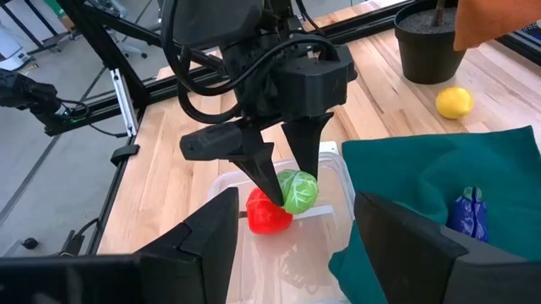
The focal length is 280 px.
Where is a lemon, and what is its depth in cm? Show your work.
Pixel: (453, 100)
Opposite edges: (454, 87), (454, 118)
Apparent size = 118 - 87 = 31 px
Actual size ≈ 4.4 cm
Distance = focal length * actual size / apparent size = 280 * 4.4 / 31 = 39.7 cm
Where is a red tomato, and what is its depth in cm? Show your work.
Pixel: (269, 219)
Opposite edges: (246, 202), (282, 231)
Apparent size = sqrt((282 - 246)^2 + (231 - 202)^2) = 46 px
Actual size ≈ 5.5 cm
Distance = focal length * actual size / apparent size = 280 * 5.5 / 46 = 33.5 cm
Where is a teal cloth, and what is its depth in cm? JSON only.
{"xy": [416, 169], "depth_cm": 35.5}
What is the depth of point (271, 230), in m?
0.326
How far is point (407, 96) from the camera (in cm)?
45.3
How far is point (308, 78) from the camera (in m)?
0.203
